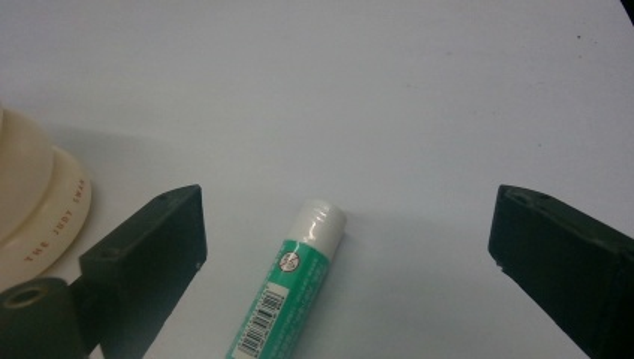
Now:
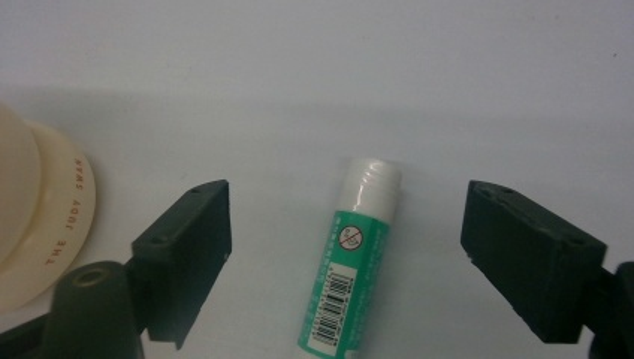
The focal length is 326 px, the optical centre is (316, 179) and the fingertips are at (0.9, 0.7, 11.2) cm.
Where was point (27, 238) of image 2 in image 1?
[10, 241]
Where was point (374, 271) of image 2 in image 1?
[306, 296]
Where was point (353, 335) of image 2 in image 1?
[275, 352]
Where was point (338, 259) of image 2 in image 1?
[275, 279]
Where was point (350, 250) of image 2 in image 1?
[286, 272]
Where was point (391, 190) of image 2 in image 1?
[334, 228]
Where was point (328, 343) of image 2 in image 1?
[249, 354]
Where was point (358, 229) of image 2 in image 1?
[296, 255]
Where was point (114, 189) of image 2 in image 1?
[106, 210]
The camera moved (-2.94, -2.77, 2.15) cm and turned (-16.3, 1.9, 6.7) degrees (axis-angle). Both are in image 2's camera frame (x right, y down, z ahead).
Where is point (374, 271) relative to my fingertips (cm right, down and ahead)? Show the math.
In image 1: (306, 296)
Lens distortion: small
Corrected for the turn = (306, 296) rotated by (16.3, -1.9, -6.7) degrees = (304, 200)
Shift in y = 200 - 271 = -71 px
Pixels from centre = 200 - 179 = 21 px
Depth = (focal length * move down - pixels from centre * move ahead) / shift = (326 * (-2.77) - 21 * 2.15) / (-71) = (-903.02 - 45.15) / (-71) = -948.17 / (-71) = 13.4 cm
Right of the camera = (x - centre x) * depth / focal length = (374 - 316) * 13.4 / 326 = 2.4 cm
Down from the camera = (y - centre y) * depth / focal length = (271 - 179) * 13.4 / 326 = 3.8 cm
Offset = (right, down, depth) - fingertips = (2.4, 3.8, 13.4) - (0.9, 0.7, 11.2) = (1.5, 3.1, 2.2) cm
Would the fingertips close on that exact spot? no
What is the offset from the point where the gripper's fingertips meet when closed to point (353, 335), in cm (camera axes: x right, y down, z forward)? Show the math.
In image 1: (275, 352)
Lens distortion: small
Corrected for the turn = (275, 352) rotated by (16.3, -1.9, -6.7) degrees = (282, 251)
Shift in y = 251 - 335 = -84 px
Pixels from centre = 251 - 179 = 72 px
Depth = (focal length * move down - pixels from centre * move ahead) / shift = (326 * (-2.77) - 72 * 2.15) / (-84) = (-903.02 - 154.8) / (-84) = -1057.82 / (-84) = 12.6 cm
Right of the camera = (x - centre x) * depth / focal length = (353 - 316) * 12.6 / 326 = 1.4 cm
Down from the camera = (y - centre y) * depth / focal length = (335 - 179) * 12.6 / 326 = 6.0 cm
Offset = (right, down, depth) - fingertips = (1.4, 6.0, 12.6) - (0.9, 0.7, 11.2) = (0.5, 5.3, 1.4) cm
Would the fingertips close on that exact spot? no
